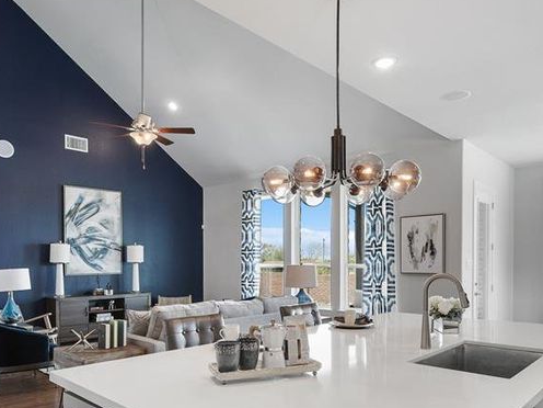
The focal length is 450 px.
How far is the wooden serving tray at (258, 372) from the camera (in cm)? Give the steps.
Edges: (210, 373), (320, 369)
True size ~ 38.6 cm
Apparent size = sqrt((320 - 210)**2 + (373 - 369)**2) = 110 px
Distance = focal length * true size / apparent size = 450 * 38.6 / 110 = 157.9 cm
